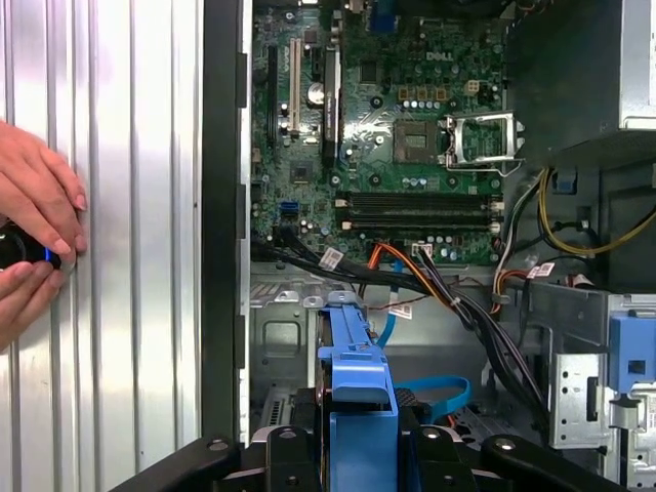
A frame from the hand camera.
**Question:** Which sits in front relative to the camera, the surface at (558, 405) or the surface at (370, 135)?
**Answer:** surface at (558, 405)

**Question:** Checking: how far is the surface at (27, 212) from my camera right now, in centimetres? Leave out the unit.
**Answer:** 34.2

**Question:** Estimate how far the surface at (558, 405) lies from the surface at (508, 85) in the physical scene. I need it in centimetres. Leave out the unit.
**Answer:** 29.7

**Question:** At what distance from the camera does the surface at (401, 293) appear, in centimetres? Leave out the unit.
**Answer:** 35.4

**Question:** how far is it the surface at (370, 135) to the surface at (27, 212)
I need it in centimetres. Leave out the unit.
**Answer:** 31.1

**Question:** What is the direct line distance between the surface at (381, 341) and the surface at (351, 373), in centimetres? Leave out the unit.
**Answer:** 21.8

